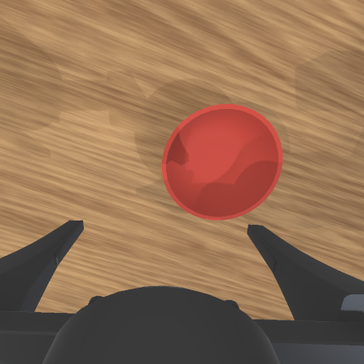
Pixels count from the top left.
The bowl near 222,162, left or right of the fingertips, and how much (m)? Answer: 0.046 metres right.
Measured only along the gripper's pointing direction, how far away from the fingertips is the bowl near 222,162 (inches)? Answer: 1.9 inches.
